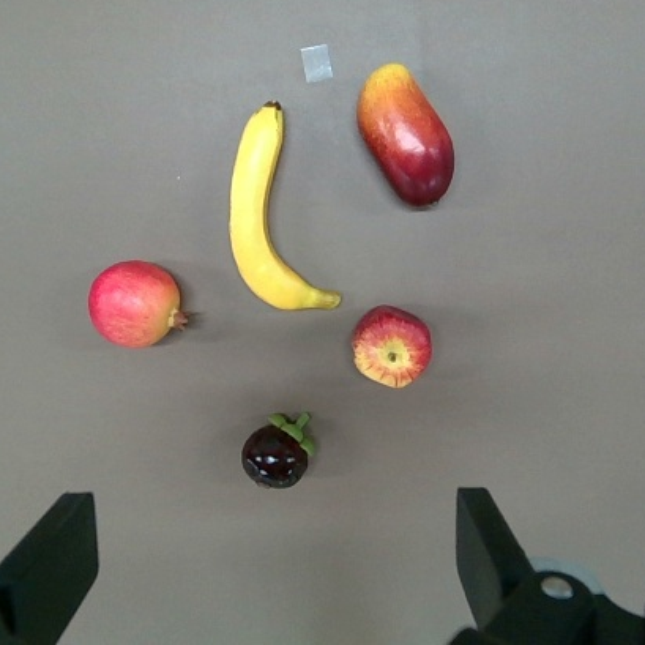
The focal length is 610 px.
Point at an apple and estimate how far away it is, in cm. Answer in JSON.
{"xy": [391, 346], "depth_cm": 51.5}
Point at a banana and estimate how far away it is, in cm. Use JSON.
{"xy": [254, 212], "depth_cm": 53.4}
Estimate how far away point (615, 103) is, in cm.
53.3
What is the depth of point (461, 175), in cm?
54.9
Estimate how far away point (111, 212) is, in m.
0.569
